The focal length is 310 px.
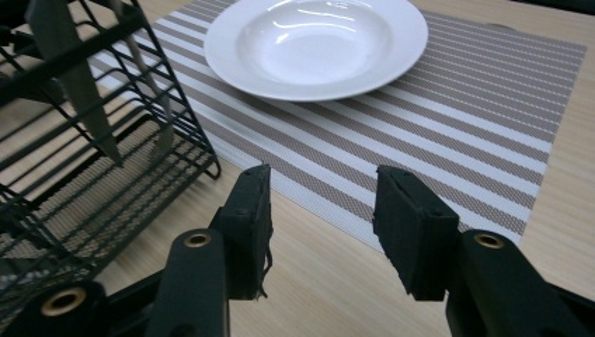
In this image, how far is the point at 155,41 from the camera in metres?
0.146

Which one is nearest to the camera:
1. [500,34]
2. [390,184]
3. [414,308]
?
[390,184]

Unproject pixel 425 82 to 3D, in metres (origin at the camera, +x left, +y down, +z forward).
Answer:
(-0.120, -0.080, 0.284)

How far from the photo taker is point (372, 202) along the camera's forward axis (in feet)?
0.697

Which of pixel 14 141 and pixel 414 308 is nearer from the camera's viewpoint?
pixel 414 308

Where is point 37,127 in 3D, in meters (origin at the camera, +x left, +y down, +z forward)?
(0.250, -0.039, 0.291)

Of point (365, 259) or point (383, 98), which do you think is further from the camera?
point (383, 98)

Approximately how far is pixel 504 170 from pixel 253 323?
201 mm

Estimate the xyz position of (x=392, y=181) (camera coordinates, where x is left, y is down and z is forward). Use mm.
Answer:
(-28, 4, 90)

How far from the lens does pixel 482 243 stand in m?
0.067

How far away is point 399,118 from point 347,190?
86 millimetres

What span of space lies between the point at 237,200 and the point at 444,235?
0.167 ft

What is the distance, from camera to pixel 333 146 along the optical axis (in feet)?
0.808

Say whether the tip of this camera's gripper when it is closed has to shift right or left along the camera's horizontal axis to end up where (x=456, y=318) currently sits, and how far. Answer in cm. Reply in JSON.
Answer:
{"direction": "right", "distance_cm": 2.8}

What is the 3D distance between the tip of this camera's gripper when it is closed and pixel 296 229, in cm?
10.0

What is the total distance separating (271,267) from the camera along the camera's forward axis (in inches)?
7.53

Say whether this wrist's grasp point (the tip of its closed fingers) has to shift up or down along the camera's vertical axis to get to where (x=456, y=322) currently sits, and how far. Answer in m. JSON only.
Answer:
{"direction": "down", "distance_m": 0.029}

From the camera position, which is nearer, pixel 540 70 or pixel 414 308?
pixel 414 308

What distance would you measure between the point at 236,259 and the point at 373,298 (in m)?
0.129

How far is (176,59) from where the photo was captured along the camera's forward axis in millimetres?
341

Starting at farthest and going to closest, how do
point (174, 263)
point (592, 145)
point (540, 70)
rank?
point (540, 70), point (592, 145), point (174, 263)

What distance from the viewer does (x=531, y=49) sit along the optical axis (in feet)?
0.991

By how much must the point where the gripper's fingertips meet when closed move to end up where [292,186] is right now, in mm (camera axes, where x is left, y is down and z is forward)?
(12, 7, 114)

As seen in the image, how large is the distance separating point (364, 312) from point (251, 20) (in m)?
0.299

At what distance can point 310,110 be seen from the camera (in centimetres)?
27.3

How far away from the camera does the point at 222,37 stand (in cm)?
30.2

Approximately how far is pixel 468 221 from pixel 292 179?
4.82 inches
